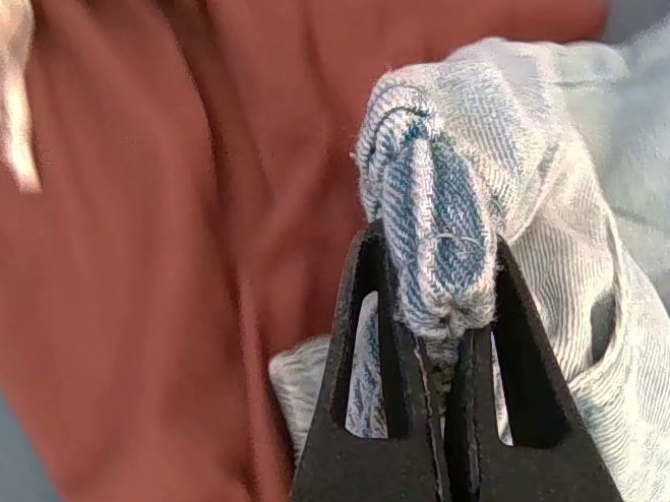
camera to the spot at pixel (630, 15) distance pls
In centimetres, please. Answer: 45.5cm
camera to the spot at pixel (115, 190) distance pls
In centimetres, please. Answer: 31.7cm
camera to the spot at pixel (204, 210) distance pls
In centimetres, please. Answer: 31.8cm
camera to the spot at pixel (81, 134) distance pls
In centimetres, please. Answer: 31.6cm
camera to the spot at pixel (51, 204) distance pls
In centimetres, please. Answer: 31.2cm
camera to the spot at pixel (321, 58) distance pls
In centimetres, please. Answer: 35.4cm
